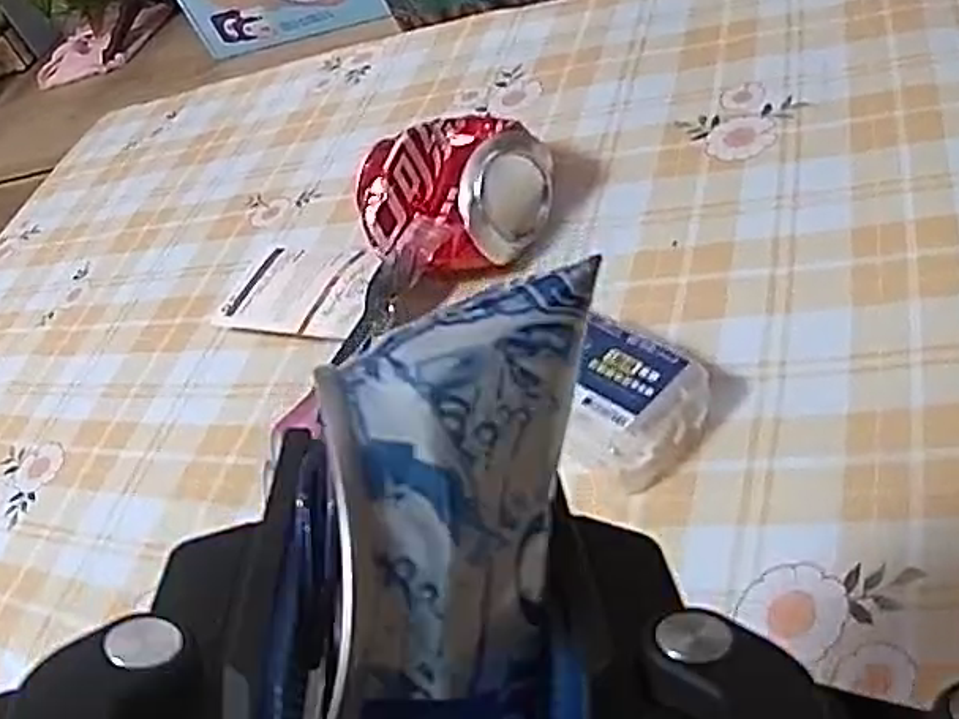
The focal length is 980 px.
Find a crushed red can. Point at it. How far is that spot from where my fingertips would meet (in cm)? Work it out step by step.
Where the fingertips would meet: pixel (420, 488), depth ~ 12.9 cm
Crushed red can: pixel (466, 173), depth ~ 48.0 cm
Ahead = object depth - fingertip depth = 48.0 - 12.9 = 35.1 cm
Right of the fingertips ~ 2.6 cm
Down from the fingertips ~ -5.9 cm
Distance = sqrt(ahead**2 + right**2 + down**2) = sqrt(35.1**2 + 2.6**2 + (-5.9)**2) = 35.7 cm
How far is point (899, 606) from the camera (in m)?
0.270
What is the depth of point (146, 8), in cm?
125.2
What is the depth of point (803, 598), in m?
0.290
